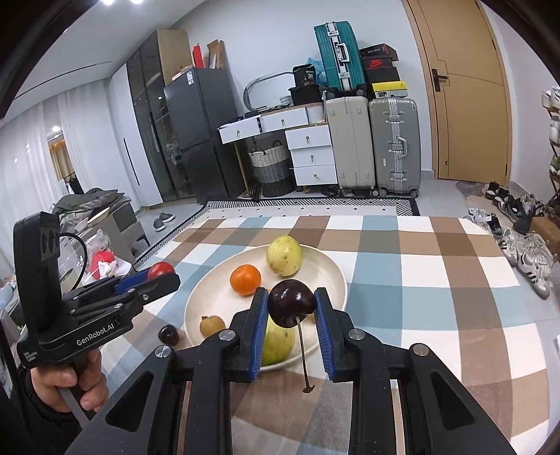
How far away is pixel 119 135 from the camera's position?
2.637 m

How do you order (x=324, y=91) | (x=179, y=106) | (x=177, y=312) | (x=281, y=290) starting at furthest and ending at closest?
1. (x=179, y=106)
2. (x=324, y=91)
3. (x=177, y=312)
4. (x=281, y=290)

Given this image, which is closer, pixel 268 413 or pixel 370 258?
pixel 268 413

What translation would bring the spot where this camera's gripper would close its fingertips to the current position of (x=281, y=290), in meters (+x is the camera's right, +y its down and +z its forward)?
(-0.006, -0.010, -0.011)

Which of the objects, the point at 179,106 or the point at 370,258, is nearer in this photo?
the point at 370,258

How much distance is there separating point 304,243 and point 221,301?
0.182m

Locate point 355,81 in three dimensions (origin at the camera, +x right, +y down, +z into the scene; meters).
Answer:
(0.588, -1.440, 1.459)

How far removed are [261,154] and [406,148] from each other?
1407mm

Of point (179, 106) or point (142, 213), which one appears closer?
point (179, 106)

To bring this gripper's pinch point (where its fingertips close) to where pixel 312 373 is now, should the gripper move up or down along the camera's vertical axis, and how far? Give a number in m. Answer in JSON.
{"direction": "down", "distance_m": 0.097}

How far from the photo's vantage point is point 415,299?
0.232 meters

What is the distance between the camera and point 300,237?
41.3 centimetres

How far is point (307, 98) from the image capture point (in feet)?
5.308

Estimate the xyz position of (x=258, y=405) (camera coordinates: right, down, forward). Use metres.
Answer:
(-0.031, 0.160, 0.164)

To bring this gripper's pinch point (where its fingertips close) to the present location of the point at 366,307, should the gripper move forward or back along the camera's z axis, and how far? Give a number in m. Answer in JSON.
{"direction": "forward", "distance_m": 0.116}

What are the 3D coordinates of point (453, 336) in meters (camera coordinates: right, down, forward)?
(0.183, 0.105, 0.171)

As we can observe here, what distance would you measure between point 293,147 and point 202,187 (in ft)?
4.329

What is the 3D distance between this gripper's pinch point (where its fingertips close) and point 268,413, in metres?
0.132

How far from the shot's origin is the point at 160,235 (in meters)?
2.161

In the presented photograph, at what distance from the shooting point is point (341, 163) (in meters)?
1.841

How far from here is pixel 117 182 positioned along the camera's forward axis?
2.831 metres

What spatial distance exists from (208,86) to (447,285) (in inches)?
102.54

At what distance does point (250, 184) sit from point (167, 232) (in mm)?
1148

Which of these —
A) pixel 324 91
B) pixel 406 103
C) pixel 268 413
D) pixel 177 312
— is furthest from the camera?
pixel 324 91

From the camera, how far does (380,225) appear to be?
392 millimetres

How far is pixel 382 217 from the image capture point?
0.418 m

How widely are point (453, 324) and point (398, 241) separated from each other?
184 millimetres
